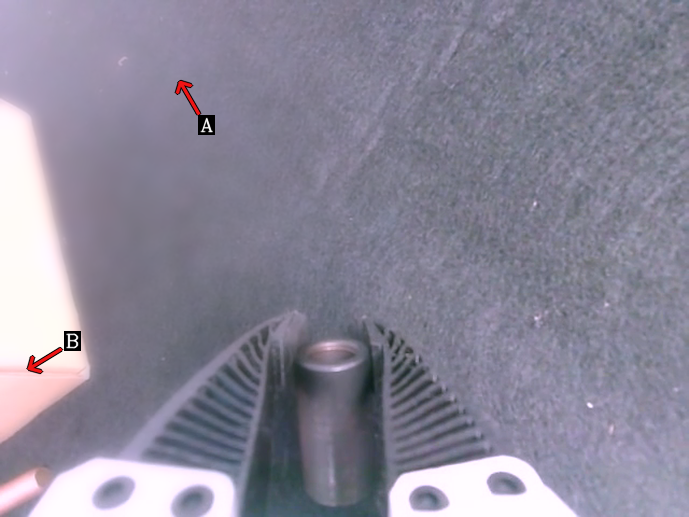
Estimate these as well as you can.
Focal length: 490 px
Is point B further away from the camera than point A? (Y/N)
N

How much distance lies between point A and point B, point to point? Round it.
13 centimeters

